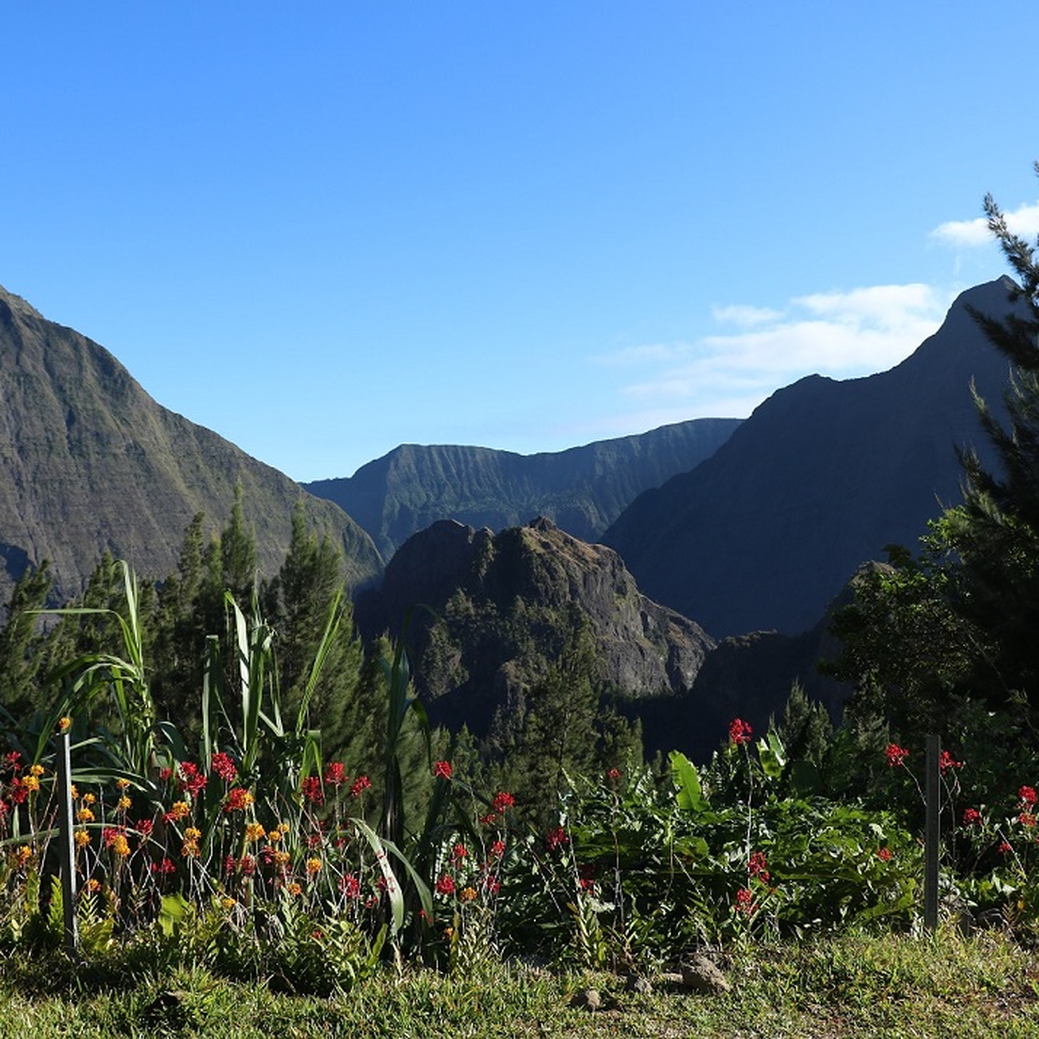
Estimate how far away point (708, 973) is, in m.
3.225
